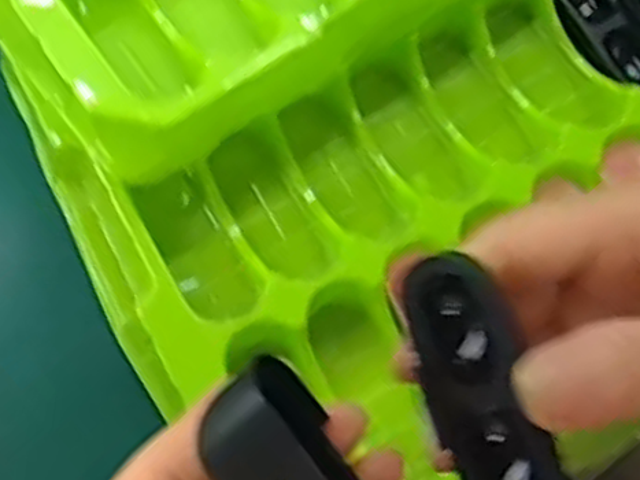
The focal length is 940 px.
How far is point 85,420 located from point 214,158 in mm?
108

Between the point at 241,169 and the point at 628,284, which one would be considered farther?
the point at 241,169

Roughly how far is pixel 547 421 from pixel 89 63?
185mm

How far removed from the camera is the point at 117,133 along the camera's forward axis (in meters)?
0.313

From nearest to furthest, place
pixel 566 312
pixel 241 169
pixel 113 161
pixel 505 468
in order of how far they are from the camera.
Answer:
pixel 505 468
pixel 566 312
pixel 113 161
pixel 241 169

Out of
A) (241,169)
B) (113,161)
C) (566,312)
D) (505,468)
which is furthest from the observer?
(241,169)

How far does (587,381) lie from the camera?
213 mm

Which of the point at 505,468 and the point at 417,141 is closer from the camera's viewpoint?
the point at 505,468

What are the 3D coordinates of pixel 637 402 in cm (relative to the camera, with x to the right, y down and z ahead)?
(6.9, 3.5, 21.7)

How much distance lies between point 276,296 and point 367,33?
3.96 inches

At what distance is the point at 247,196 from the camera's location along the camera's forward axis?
354 millimetres

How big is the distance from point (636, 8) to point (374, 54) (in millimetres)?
112

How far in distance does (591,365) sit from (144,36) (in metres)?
0.199

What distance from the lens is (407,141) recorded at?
37.1 centimetres

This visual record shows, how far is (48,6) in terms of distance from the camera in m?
0.305

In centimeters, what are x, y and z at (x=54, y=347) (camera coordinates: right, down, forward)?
(-9.8, 3.9, 34.1)

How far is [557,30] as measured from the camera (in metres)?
0.383

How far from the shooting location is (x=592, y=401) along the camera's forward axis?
0.213m

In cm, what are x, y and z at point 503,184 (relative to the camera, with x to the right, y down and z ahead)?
(6.5, -2.0, 34.2)

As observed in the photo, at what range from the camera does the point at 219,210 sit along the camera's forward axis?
0.346 metres

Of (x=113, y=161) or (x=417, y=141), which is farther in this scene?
(x=417, y=141)

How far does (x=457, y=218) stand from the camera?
13.30 inches

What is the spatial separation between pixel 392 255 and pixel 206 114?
8.1 cm
